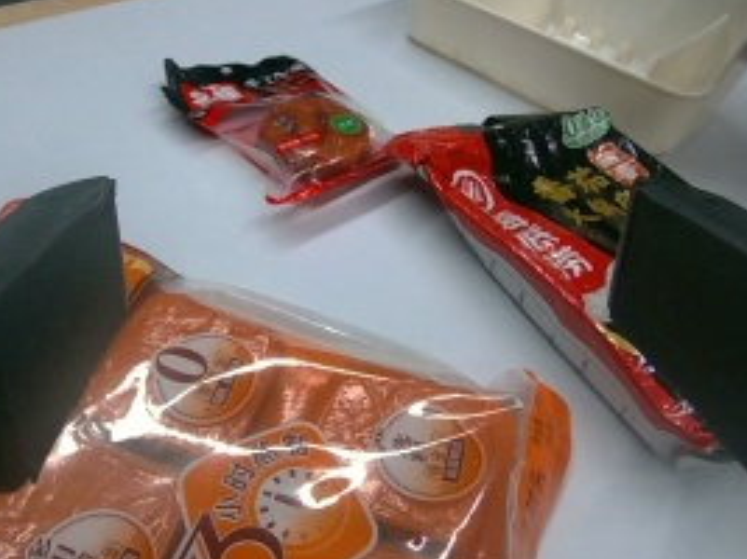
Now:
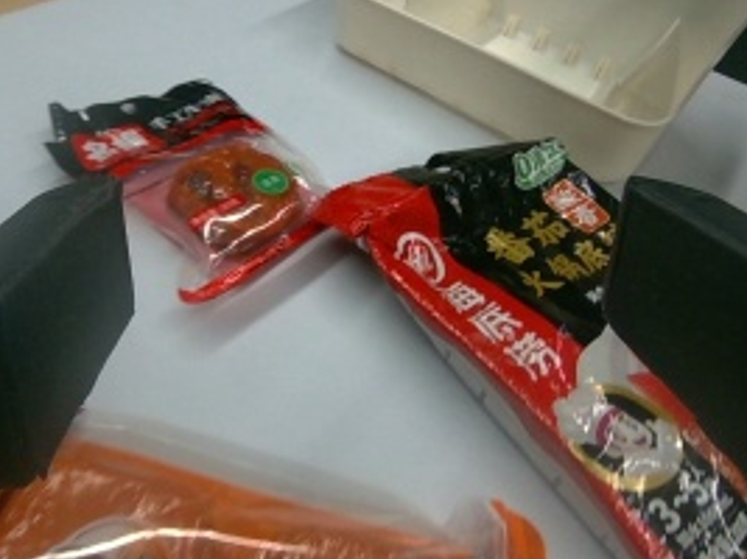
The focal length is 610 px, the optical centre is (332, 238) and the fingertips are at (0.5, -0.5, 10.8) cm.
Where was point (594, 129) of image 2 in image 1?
[639, 101]
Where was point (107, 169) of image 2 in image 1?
[208, 110]
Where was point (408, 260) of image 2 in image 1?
[462, 190]
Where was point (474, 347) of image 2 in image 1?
[517, 254]
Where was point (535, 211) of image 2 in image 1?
[580, 166]
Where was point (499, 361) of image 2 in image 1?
[539, 264]
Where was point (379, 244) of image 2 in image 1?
[436, 172]
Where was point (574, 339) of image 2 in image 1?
[605, 253]
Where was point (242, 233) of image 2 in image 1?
[319, 160]
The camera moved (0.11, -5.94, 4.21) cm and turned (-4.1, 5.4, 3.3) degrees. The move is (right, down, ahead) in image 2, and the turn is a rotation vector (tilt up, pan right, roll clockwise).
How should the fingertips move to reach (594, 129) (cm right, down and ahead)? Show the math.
In image 1: (639, 101)
Lens distortion: small
Without the rotation = (639, 101) rotated by (4.1, -5.4, -3.3) degrees = (566, 45)
Shift in y = 45 − 129 = -84 px
Pixels from centre = 45 − 238 = -193 px
Depth = (focal length × move down − pixels from centre × move ahead) / shift = (610 × (-5.94) − (-193) × 4.21) / (-84) = (-3623.4 − (-812.53)) / (-84) = -2810.87 / (-84) = 33.5 cm
Right of the camera = (x − centre x) × depth / focal length = (594 − 332) × 33.5 / 610 = 14.4 cm
Down from the camera = (y − centre y) × depth / focal length = (129 − 238) × 33.5 / 610 = -6.0 cm
From the fingertips = (right, down, depth) − fingertips = (14.4, -6.0, 33.5) − (0.5, -0.5, 10.8) = (13.9, -5.5, 22.7) cm
Between the fingers? no
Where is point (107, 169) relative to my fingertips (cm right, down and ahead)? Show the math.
In image 1: (208, 110)
Lens distortion: small
Without the rotation = (208, 110) rotated by (4.1, -5.4, -3.3) degrees = (135, 69)
Shift in y = 69 − 169 = -100 px
Pixels from centre = 69 − 238 = -169 px
Depth = (focal length × move down − pixels from centre × move ahead) / shift = (610 × (-5.94) − (-169) × 4.21) / (-100) = (-3623.4 − (-711.49)) / (-100) = -2911.91 / (-100) = 29.1 cm
Right of the camera = (x − centre x) × depth / focal length = (107 − 332) × 29.1 / 610 = -10.7 cm
Down from the camera = (y − centre y) × depth / focal length = (169 − 238) × 29.1 / 610 = -3.3 cm
From the fingertips = (right, down, depth) − fingertips = (-10.7, -3.3, 29.1) − (0.5, -0.5, 10.8) = (-11.2, -2.8, 18.3) cm
Between the fingers? no
